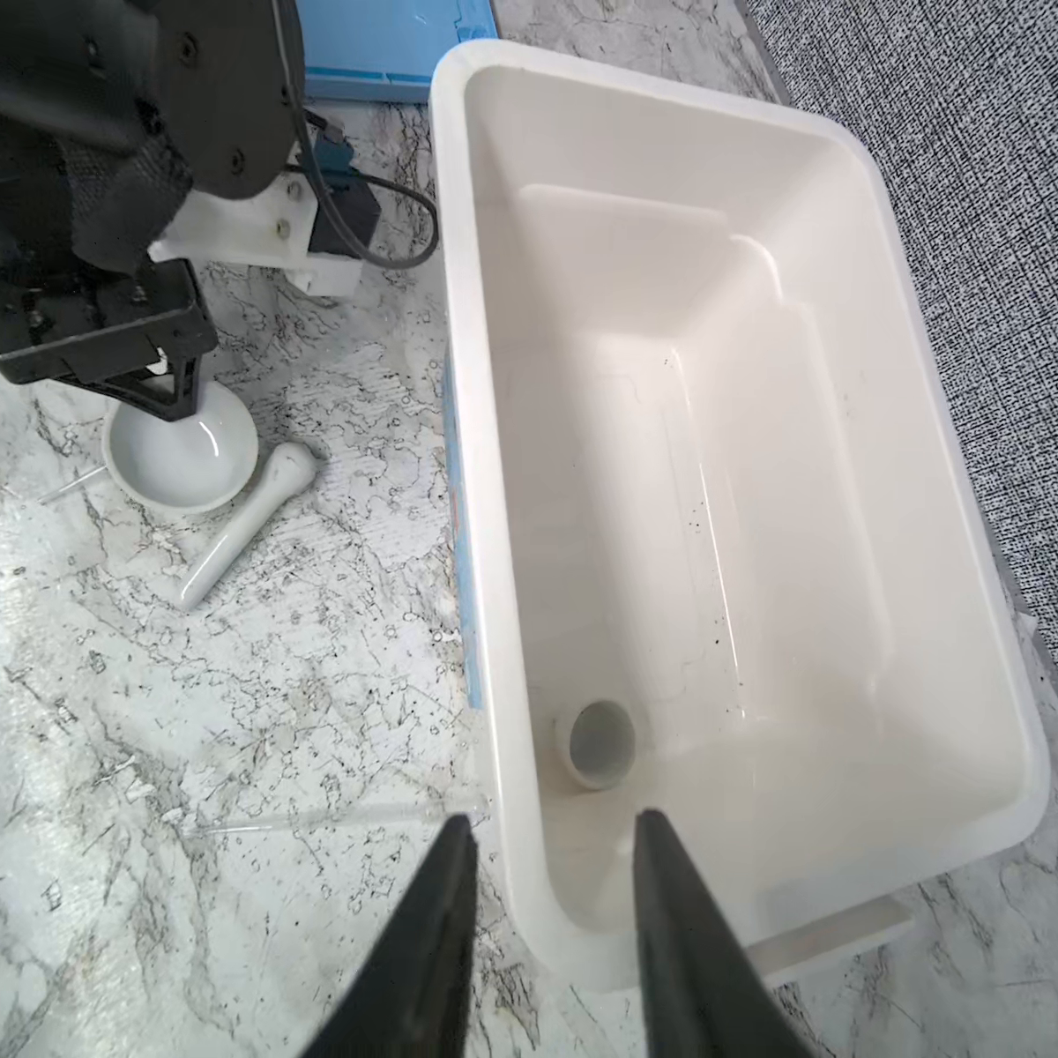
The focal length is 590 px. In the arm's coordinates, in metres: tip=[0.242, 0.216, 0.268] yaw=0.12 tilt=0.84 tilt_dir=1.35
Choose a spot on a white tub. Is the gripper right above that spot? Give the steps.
White tub: at (700, 459)
Where the gripper would land: (390, 751)
Offset right in the picture ~ 0.209 m
Offset up in the picture ~ 0.186 m
Picture right, in the arm's axes = (cos(yaw), sin(yaw)) = (cos(0.12), sin(0.12)) = (0.993, 0.120)
Picture up, in the arm's axes = (-sin(yaw), cos(yaw)) = (-0.120, 0.993)
Move = offset right * picture right + offset up * picture up = 0.209 * (0.993, 0.120) + 0.186 * (-0.120, 0.993) = (0.185, 0.210) m
Goal = tip + move = (0.242, 0.216) + (0.185, 0.210) = (0.427, 0.426) m
Distance to move = sqrt(0.185**2 + 0.210**2) = 0.280 m
Lined up (within 0.02 m)? 0.280 >= 0.02, so no
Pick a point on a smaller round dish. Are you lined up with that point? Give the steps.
Smaller round dish: at (599, 743)
Where the gripper would land: (390, 751)
Offset right in the picture ~ 0.108 m
Offset up in the picture ~ 0.003 m
Picture right, in the arm's axes = (cos(yaw), sin(yaw)) = (cos(0.12), sin(0.12)) = (0.993, 0.120)
Picture up, in the arm's axes = (-sin(yaw), cos(yaw)) = (-0.120, 0.993)
Move = offset right * picture right + offset up * picture up = 0.108 * (0.993, 0.120) + 0.003 * (-0.120, 0.993) = (0.107, 0.016) m
Goal = tip + move = (0.242, 0.216) + (0.107, 0.016) = (0.349, 0.232) m
Distance to move = sqrt(0.107**2 + 0.016**2) = 0.108 m
Lined up (within 0.02 m)? 0.108 >= 0.02, so no
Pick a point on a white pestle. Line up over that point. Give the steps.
White pestle: at (246, 527)
Where the gripper would land: (390, 751)
Offset right in the picture ~ -0.084 m
Offset up in the picture ~ 0.109 m
Picture right, in the arm's axes = (cos(yaw), sin(yaw)) = (cos(0.12), sin(0.12)) = (0.993, 0.120)
Picture up, in the arm's axes = (-sin(yaw), cos(yaw)) = (-0.120, 0.993)
Move = offset right * picture right + offset up * picture up = -0.084 * (0.993, 0.120) + 0.109 * (-0.120, 0.993) = (-0.096, 0.098) m
Goal = tip + move = (0.242, 0.216) + (-0.096, 0.098) = (0.146, 0.314) m
Distance to move = sqrt((-0.096)**2 + 0.098**2) = 0.137 m
Lined up already (within 0.02 m)? 0.137 >= 0.02, so no
